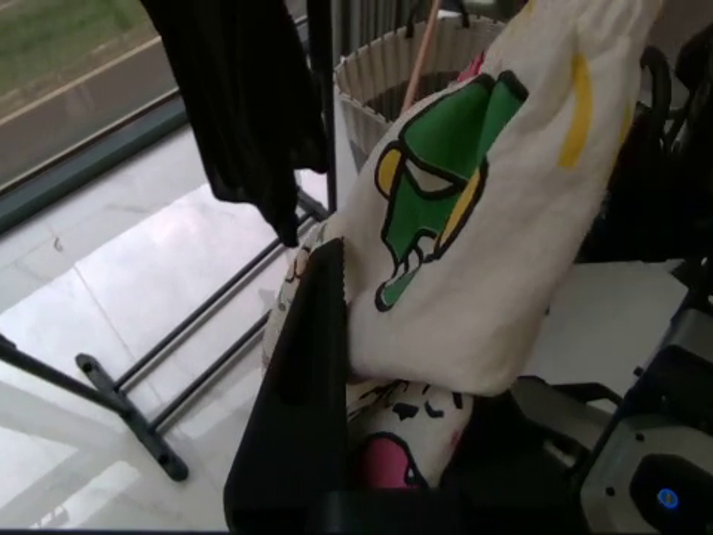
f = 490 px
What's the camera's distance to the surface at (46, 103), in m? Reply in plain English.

The scene depth at the surface at (46, 103) is 1.23 meters.

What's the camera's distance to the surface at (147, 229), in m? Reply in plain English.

The scene depth at the surface at (147, 229) is 1.36 meters.

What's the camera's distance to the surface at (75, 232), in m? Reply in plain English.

The scene depth at the surface at (75, 232) is 1.35 meters.

